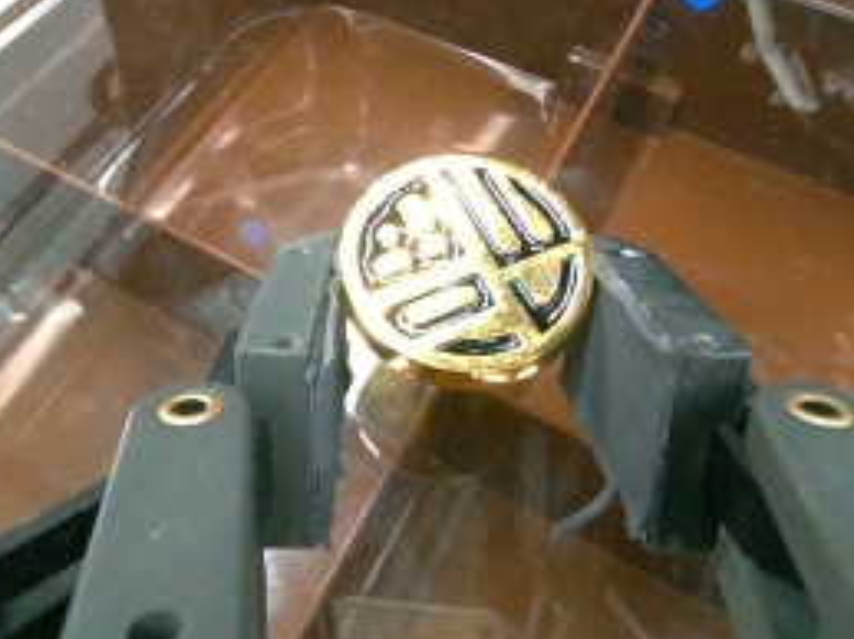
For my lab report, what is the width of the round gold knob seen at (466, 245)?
3.2 centimeters
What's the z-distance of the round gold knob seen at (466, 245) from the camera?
9.6 centimeters
